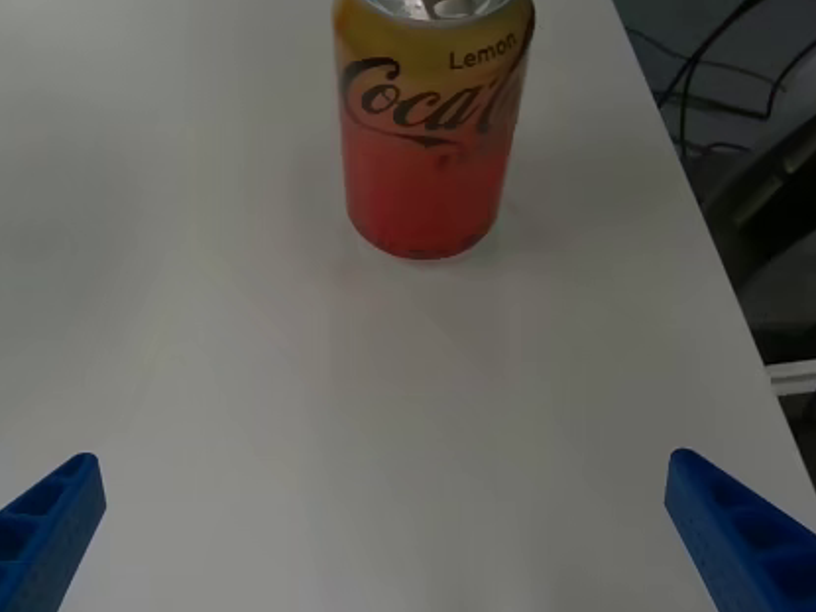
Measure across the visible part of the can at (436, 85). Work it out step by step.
True size ≈ 6.0 cm
Opposite edges: (339, 85), (522, 85)
Size in pixels = 522 - 339 = 183 px
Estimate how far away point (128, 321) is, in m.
0.307
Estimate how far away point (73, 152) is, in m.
0.357
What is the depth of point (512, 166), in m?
0.348
